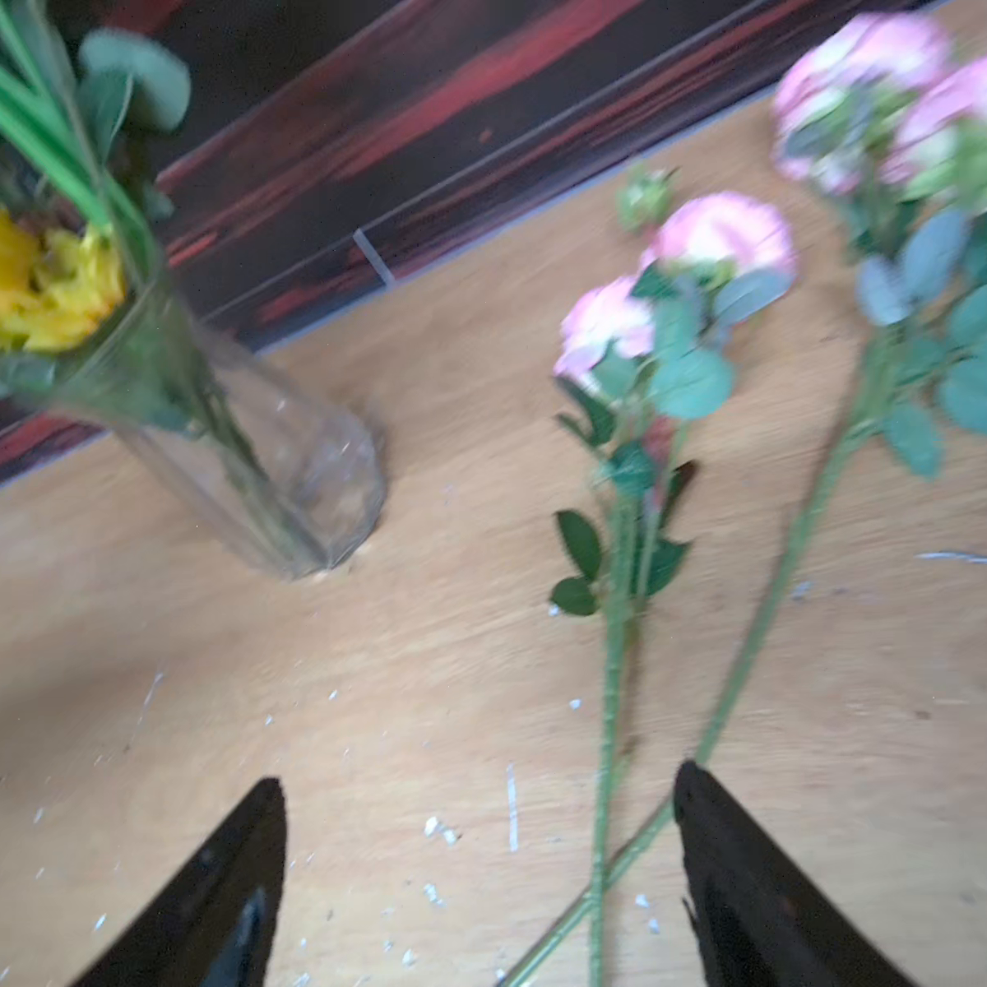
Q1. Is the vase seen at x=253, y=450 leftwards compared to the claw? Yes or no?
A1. yes

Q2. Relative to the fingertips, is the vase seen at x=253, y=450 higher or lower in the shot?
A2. In the shot, the vase seen at x=253, y=450 appears higher than the fingertips.

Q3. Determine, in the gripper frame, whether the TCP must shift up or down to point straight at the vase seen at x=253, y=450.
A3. You'd move down.

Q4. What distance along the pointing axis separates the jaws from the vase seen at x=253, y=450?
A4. The vase seen at x=253, y=450 is 22.4 cm ahead.

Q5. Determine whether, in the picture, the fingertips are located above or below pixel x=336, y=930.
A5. In the picture, the fingertips are above pixel x=336, y=930.

